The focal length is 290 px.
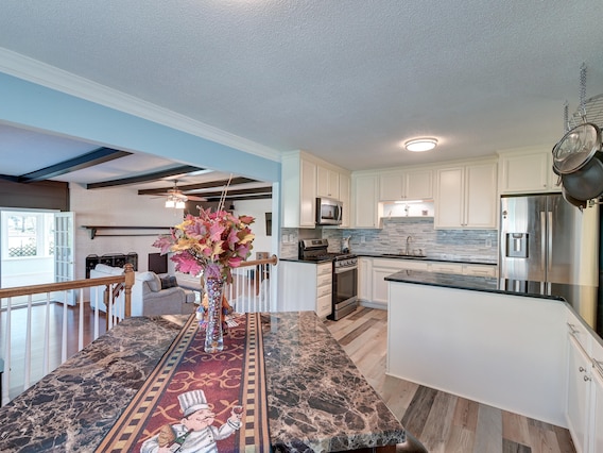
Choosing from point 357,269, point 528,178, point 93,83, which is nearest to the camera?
point 93,83

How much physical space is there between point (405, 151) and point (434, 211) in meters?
1.25

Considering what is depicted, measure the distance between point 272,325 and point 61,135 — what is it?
2062 millimetres

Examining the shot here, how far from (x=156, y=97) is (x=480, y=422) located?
3.46 metres

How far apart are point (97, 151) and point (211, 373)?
3577 millimetres

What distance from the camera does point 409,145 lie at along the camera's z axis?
10.9ft

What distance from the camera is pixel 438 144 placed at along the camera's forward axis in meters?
3.47

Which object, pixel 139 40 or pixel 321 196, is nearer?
pixel 139 40

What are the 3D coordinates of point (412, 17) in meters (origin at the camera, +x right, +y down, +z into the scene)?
(0.54, -1.02, 1.42)

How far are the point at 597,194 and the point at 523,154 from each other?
2.10 metres

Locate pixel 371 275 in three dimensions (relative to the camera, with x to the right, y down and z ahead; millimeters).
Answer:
(1163, 829, 4856)

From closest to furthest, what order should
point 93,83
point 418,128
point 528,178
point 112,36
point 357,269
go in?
point 112,36 → point 93,83 → point 418,128 → point 528,178 → point 357,269

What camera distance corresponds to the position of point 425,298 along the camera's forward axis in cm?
249

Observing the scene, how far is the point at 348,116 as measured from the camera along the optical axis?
266cm

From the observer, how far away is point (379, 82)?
204 cm

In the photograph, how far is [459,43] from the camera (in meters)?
1.61

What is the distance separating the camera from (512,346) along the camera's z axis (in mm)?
2161

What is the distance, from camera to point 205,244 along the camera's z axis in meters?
1.15

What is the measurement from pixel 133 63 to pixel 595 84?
3.13 meters

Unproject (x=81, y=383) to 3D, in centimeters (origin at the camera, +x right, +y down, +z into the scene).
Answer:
(-73, 52, 94)

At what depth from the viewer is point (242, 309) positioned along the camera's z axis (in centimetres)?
398

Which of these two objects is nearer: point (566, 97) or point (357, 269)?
point (566, 97)

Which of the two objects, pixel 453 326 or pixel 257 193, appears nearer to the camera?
pixel 453 326
